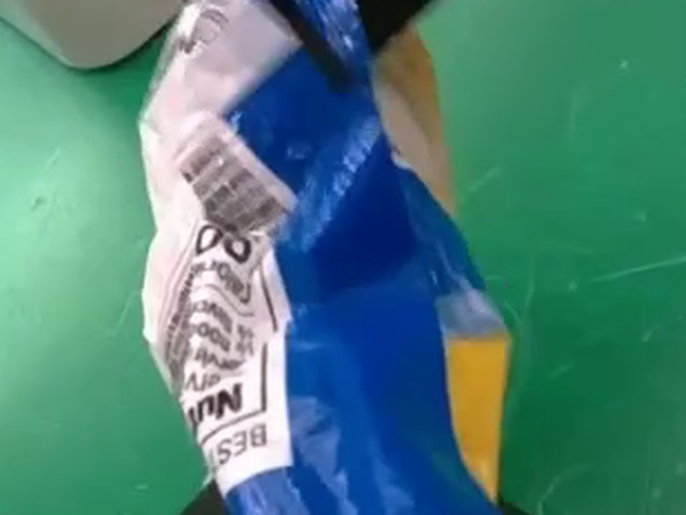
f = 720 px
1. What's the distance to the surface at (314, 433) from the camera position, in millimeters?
~66 millimeters
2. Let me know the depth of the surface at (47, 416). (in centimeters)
~21.3 centimeters
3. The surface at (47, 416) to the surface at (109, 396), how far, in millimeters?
~22 millimeters
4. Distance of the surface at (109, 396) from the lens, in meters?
~0.213 meters
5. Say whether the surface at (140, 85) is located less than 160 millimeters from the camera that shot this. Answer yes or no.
no
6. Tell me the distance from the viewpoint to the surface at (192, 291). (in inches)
~3.1 inches
